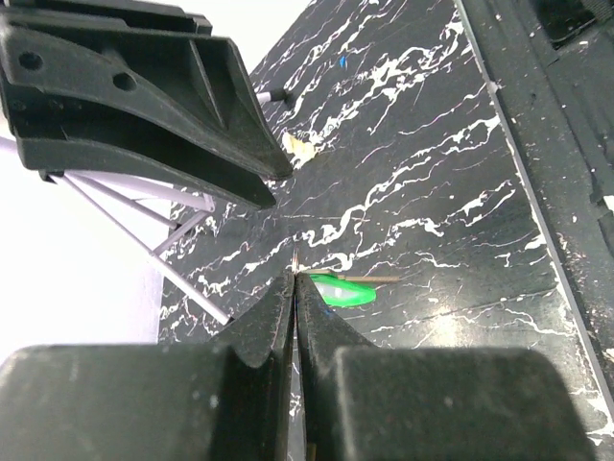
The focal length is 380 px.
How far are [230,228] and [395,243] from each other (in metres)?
0.333

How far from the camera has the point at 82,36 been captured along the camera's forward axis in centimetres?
15.1

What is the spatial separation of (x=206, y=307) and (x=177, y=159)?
33.8 cm

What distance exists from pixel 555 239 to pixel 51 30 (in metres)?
0.299

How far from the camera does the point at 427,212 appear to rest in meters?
0.328

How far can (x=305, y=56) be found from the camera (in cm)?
55.8

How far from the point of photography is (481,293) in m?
0.275

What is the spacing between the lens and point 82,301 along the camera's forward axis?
0.701 meters

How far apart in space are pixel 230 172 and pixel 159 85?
0.054 m

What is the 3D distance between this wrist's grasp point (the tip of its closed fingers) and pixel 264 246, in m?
0.374

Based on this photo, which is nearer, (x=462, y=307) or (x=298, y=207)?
(x=462, y=307)

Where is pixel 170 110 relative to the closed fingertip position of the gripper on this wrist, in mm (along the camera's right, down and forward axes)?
(-55, -72, 15)

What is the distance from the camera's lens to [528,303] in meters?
0.249

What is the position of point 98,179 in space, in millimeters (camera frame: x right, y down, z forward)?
(-268, -72, 497)

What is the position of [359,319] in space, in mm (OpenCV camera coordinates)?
(57, 82, 358)

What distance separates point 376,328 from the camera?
0.340m

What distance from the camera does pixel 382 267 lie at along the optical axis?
1.155ft

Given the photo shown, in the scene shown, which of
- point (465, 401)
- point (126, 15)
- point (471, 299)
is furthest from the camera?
point (471, 299)

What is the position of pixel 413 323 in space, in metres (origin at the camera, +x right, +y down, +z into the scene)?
(0.095, 0.074, 0.312)

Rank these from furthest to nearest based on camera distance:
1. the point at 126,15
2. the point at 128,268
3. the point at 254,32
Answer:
the point at 128,268 > the point at 254,32 > the point at 126,15

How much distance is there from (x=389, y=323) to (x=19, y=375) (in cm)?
32.2

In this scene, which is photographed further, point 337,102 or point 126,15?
point 337,102

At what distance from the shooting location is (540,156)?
0.886ft

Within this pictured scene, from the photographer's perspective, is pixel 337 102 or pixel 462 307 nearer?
pixel 462 307

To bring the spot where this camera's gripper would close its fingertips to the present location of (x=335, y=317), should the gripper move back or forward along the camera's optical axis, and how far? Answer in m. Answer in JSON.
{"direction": "back", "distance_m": 0.054}

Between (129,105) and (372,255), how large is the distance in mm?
260

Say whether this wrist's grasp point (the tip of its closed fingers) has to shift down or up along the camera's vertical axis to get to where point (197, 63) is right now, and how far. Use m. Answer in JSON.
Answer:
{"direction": "up", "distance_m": 0.099}
